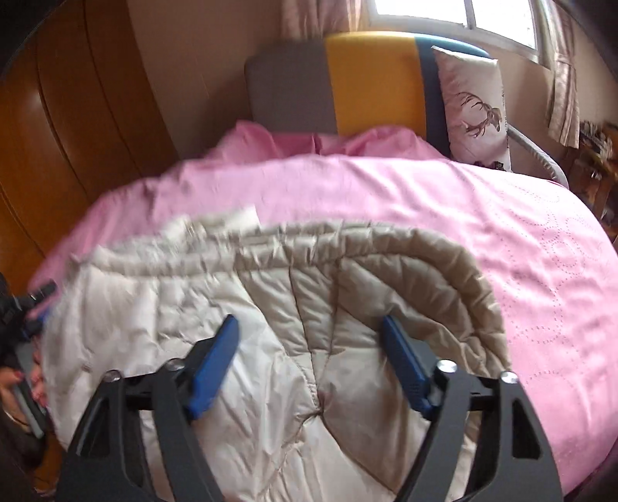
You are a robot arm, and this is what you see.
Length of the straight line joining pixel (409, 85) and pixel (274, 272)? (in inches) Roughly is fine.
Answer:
roughly 40 inches
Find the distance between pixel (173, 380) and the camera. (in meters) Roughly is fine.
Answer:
Roughly 0.06 meters from the viewpoint.
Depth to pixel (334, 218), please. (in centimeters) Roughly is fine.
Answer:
Pixel (334, 218) sits about 34 centimeters away.
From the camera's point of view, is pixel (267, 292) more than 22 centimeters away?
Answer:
No.
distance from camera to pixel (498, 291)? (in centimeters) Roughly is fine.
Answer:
About 20 centimeters.
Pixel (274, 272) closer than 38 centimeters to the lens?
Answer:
Yes.
